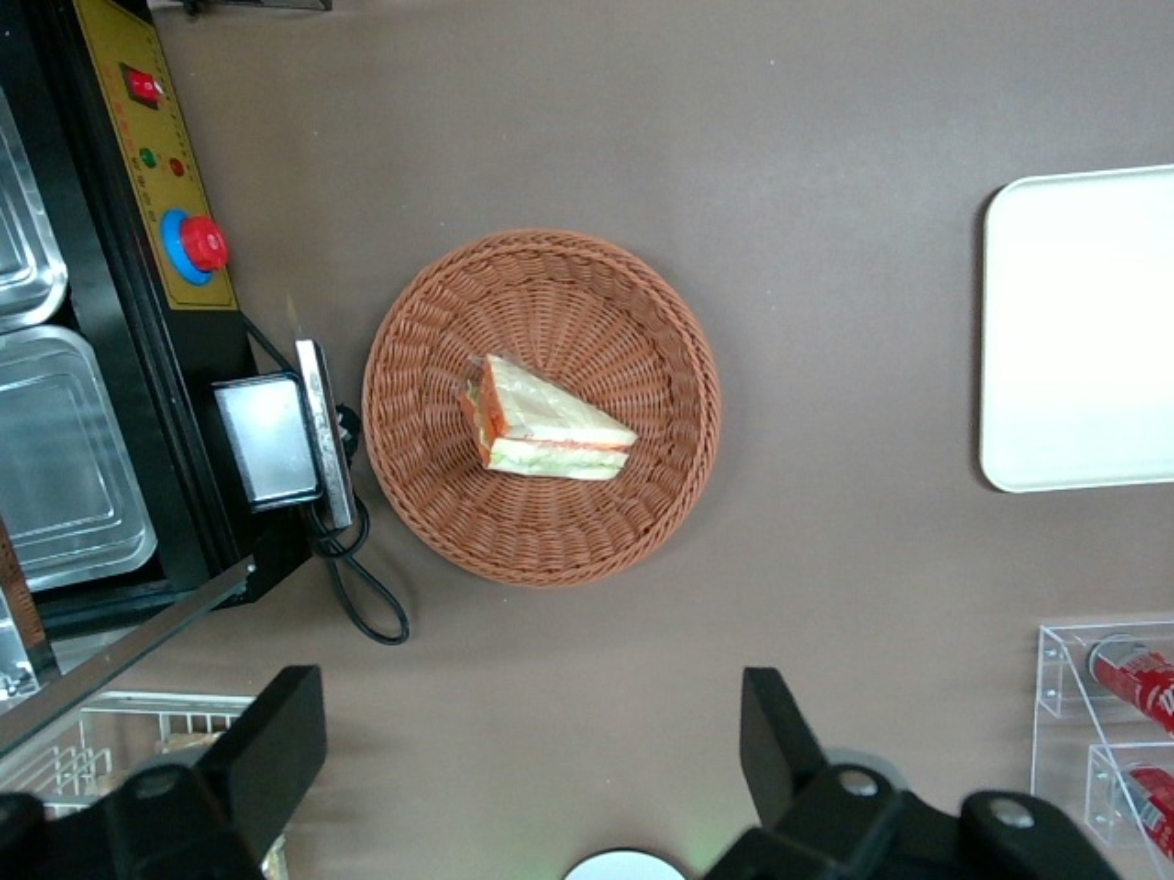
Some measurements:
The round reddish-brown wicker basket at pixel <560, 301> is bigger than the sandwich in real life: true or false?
true
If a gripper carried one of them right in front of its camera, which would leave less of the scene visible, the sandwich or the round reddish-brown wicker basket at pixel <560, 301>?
the round reddish-brown wicker basket
